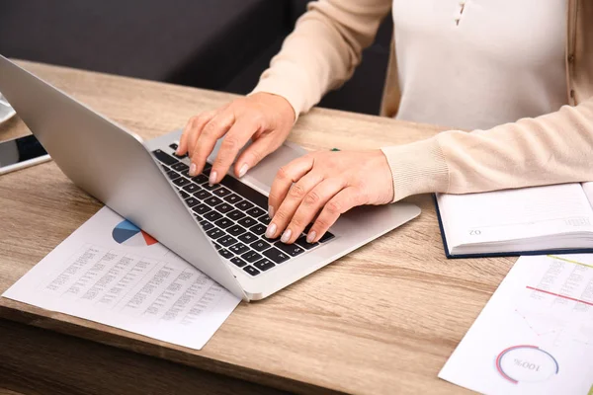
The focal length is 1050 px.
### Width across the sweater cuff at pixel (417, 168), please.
0.07 metres

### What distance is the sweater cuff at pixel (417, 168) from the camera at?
1.25 metres

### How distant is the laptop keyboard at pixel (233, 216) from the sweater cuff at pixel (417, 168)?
0.23 metres

